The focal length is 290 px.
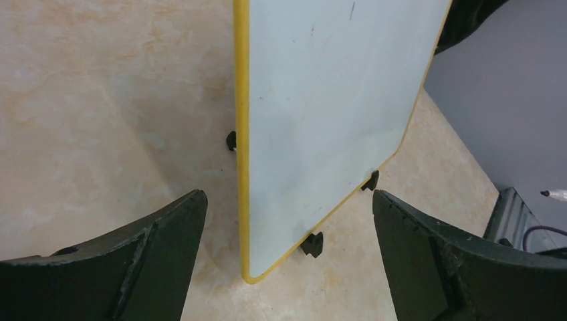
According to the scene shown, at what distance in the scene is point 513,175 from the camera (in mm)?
734

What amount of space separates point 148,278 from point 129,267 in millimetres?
13

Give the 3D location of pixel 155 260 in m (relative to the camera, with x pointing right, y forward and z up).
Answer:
(-0.043, 0.093, -0.032)

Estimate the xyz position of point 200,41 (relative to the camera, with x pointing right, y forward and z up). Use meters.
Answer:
(-0.119, 0.392, 0.163)

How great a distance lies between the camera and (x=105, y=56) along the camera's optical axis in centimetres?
31.2

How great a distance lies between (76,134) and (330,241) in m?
0.30

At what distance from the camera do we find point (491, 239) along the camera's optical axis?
0.58m

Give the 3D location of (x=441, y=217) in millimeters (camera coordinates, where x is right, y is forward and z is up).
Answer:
(279, 522, -103)

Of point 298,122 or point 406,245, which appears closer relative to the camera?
point 406,245

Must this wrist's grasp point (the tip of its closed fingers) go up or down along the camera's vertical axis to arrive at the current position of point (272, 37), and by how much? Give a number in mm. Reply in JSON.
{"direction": "up", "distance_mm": 81}

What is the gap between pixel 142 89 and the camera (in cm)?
31.8

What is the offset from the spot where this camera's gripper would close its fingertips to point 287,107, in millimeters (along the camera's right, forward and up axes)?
(0, 34, 53)

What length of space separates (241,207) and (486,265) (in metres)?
0.16

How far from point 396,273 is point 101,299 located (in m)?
0.10

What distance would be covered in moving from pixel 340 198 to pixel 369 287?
0.12m

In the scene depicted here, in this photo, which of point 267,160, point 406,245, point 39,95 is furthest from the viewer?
point 39,95

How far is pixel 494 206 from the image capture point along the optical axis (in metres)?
0.66

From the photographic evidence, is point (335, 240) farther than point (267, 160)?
Yes

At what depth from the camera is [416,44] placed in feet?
1.09

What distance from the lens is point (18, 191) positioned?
0.23 m

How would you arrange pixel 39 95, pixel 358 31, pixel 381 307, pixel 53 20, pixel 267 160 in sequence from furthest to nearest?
pixel 381 307, pixel 53 20, pixel 39 95, pixel 358 31, pixel 267 160

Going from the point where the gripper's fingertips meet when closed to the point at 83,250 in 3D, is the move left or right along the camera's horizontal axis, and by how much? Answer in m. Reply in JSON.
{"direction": "left", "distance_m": 0.052}

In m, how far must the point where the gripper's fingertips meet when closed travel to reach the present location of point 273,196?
0.07

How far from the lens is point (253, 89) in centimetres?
15.3

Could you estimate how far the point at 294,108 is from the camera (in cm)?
19.1

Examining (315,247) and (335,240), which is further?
(335,240)

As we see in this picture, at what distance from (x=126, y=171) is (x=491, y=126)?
809 millimetres
